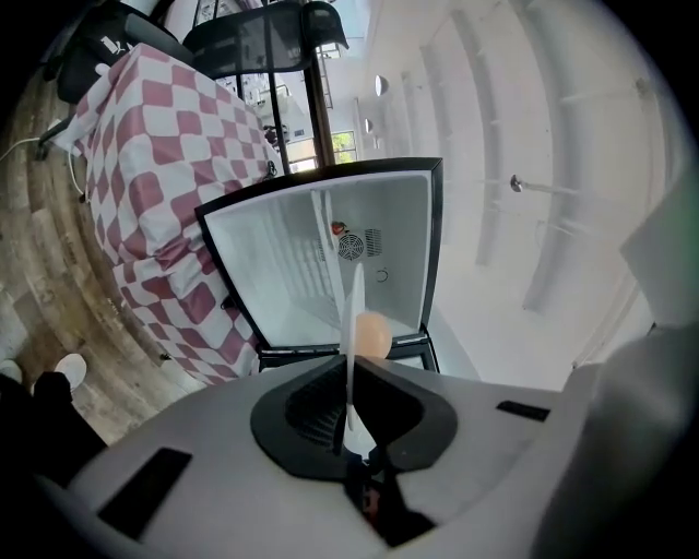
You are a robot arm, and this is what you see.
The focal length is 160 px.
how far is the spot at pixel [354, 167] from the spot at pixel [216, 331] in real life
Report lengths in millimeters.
Best guess: 420 mm.
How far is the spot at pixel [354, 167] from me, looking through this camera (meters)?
Close to 0.223 m.
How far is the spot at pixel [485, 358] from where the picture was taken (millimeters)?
About 1599 mm.
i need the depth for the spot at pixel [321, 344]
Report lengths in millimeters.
The camera is 420 mm from the spot at pixel [321, 344].
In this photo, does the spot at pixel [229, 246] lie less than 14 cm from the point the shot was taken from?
nope
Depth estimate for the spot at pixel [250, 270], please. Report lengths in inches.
Estimated at 14.8 in.
